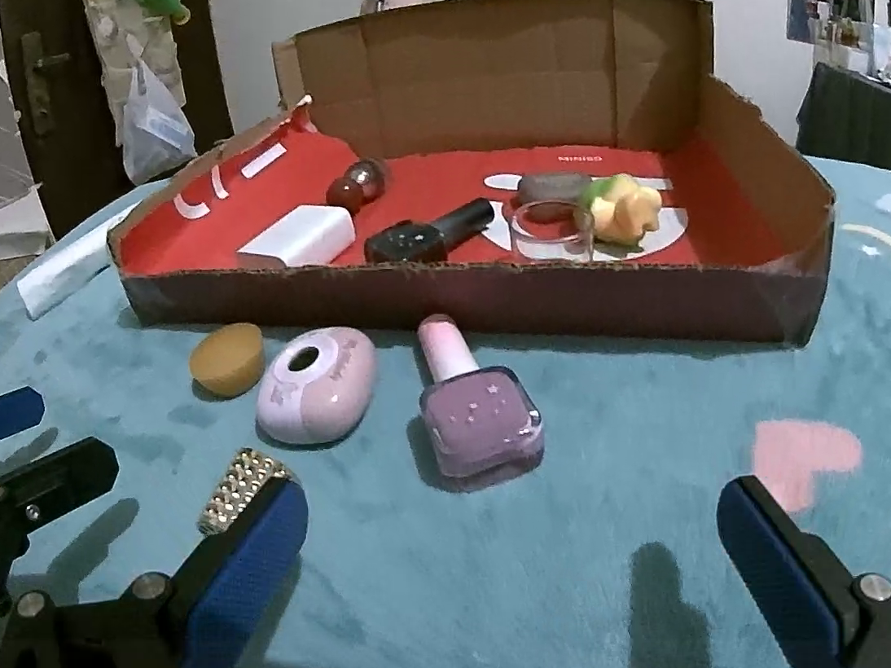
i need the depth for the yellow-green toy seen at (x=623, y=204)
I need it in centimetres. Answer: Roughly 24 cm from the viewpoint.
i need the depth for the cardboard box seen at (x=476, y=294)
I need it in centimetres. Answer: Roughly 19 cm from the viewpoint.
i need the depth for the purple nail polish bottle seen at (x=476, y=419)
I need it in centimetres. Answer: Roughly 15 cm from the viewpoint.
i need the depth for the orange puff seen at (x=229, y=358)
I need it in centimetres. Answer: Roughly 19 cm from the viewpoint.
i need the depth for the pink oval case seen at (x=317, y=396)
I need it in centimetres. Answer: Roughly 16 cm from the viewpoint.
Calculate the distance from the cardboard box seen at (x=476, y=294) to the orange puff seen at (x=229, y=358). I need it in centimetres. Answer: Best guess: 11 cm.
